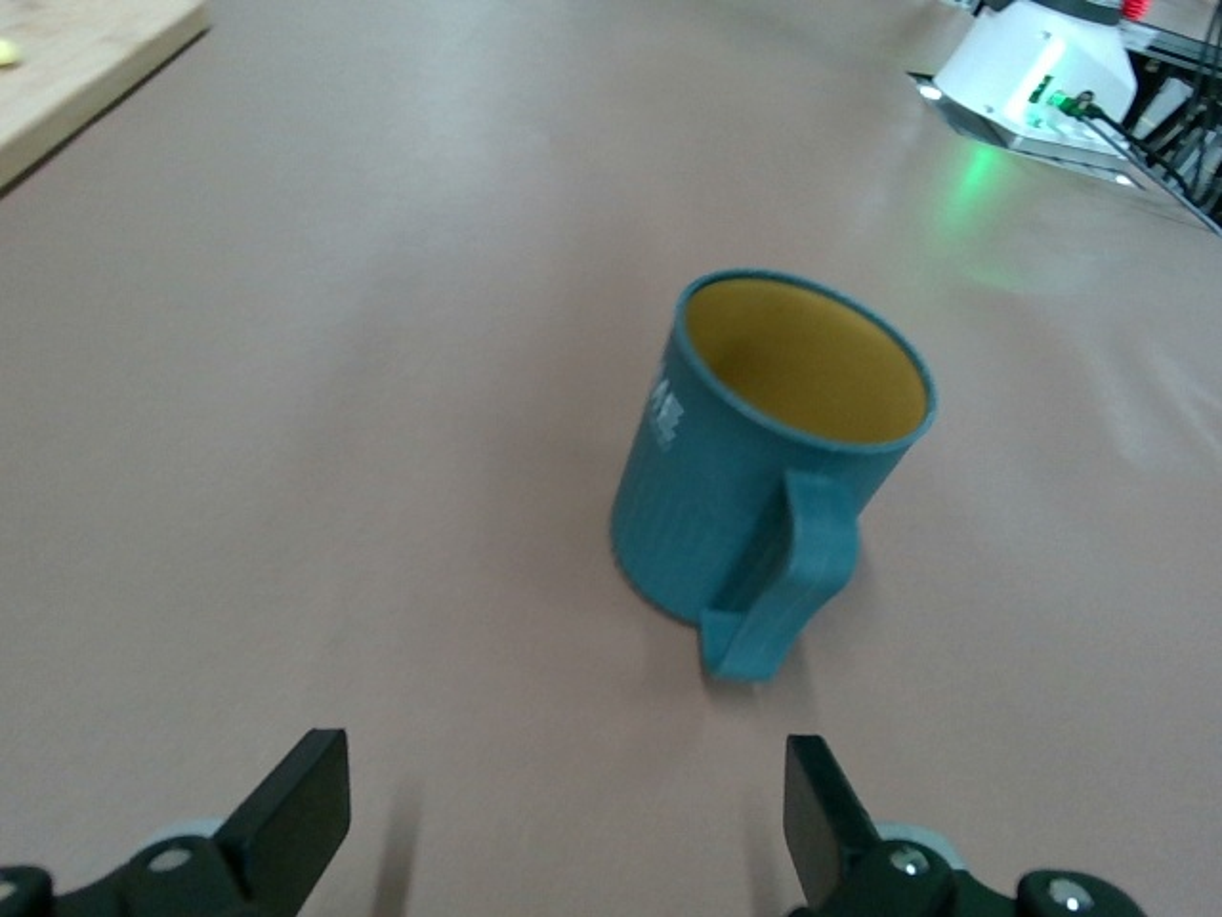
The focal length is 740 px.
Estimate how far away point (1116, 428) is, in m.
0.423
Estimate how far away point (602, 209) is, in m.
0.452
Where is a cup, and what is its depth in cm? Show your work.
Position in the image: (791, 400)
Endpoints: (672, 614), (839, 295)
Span in the image = √((839 - 672)² + (614 - 295)²) = 360 px
True span ≈ 12.1 cm
Depth = focal length · true span / span in the image = 740 · 12.1 / 360 = 24.9 cm
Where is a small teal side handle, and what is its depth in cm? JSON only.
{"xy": [745, 644], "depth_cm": 21.5}
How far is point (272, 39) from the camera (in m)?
0.508
